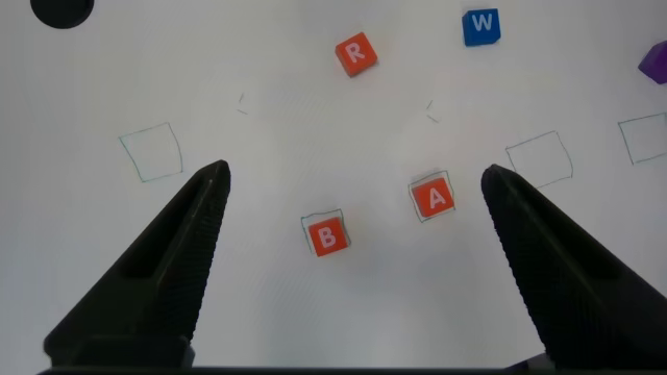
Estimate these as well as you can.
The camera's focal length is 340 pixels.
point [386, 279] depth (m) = 0.327
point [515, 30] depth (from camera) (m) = 0.340
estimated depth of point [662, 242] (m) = 0.340
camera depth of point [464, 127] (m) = 0.335
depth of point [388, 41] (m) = 0.334
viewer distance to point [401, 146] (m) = 0.331
